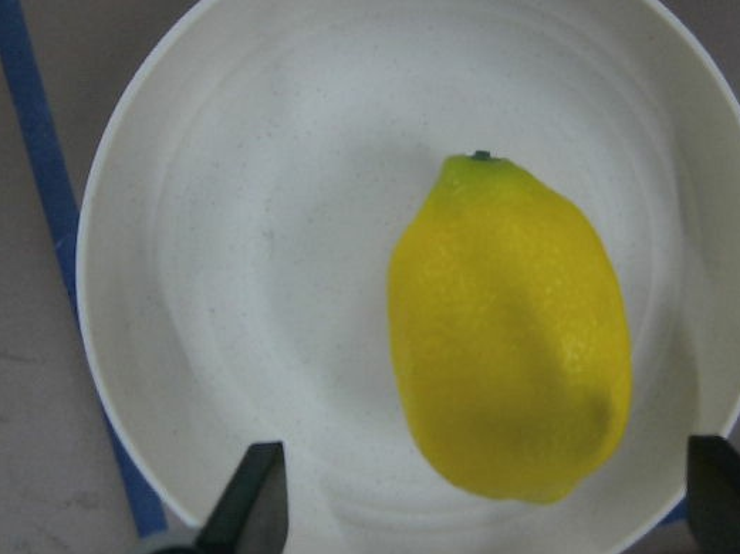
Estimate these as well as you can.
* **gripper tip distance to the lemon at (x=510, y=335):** 3.3 centimeters.
